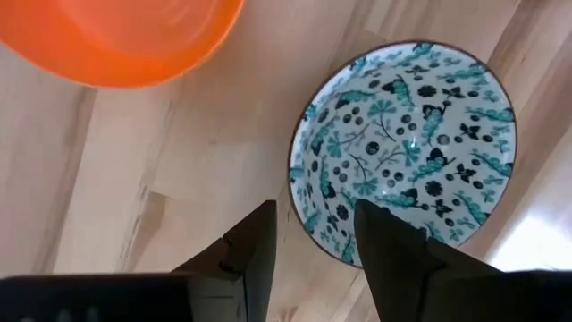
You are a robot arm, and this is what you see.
At what distance from the camera does the point at (509, 260) appear (cm)? A rough figure will do.
25
hey which is further back, the point at (258, 298) or the point at (337, 196)
point at (337, 196)
Tell me the depth offset from the point at (253, 239) to the point at (84, 190). Answer in cm. A rough figure will do.
11
How long would a straight line from the point at (392, 63) to the point at (31, 183) be (cm)? A rough figure will do.
22
Please tell me the depth of the point at (392, 63) as seen from the camera. Answer in cm. A rough figure will do.
14
Give an estimate of the distance between the point at (337, 196) and the point at (509, 260). Answer in cm. A rough figure will do.
18
What's the camera's distance to the point at (31, 183) (cm)? A rough figure will do.
18
